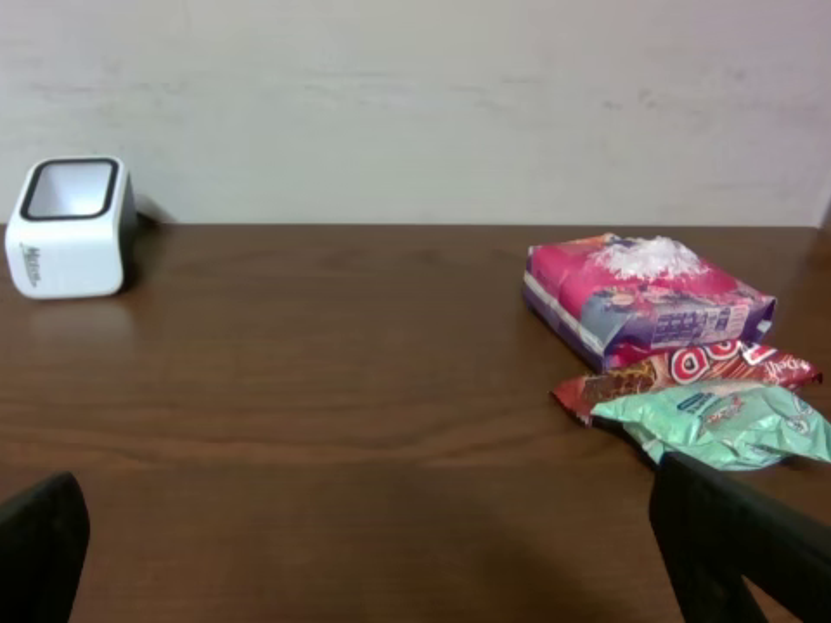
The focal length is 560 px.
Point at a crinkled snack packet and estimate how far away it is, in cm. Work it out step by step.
Location: (734, 360)
Edge pixels: (559, 400), (798, 358)
Size in pixels = sqrt((798 - 559)^2 + (400 - 358)^2) = 243 px
Actual size: about 16.0 cm
Distance = focal length * actual size / size in pixels = 560 * 16.0 / 243 = 36.9 cm
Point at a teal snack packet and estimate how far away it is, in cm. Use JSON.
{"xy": [738, 424], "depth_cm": 30.8}
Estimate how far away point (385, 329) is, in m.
0.444
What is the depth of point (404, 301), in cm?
48.2
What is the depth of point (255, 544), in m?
0.279
